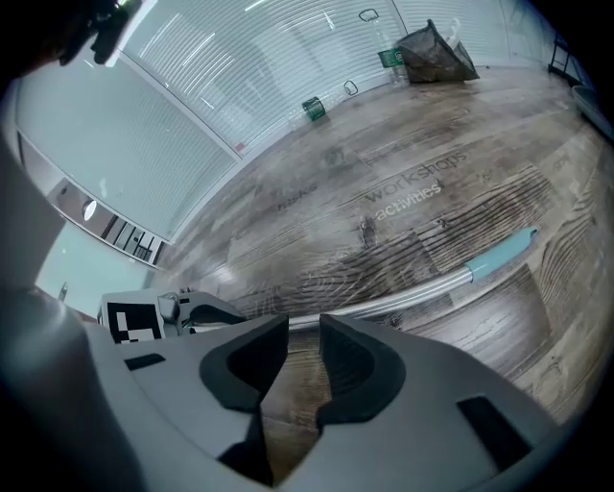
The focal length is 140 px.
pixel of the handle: <422, 289>
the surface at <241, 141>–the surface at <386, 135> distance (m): 0.689
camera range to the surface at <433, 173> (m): 0.164
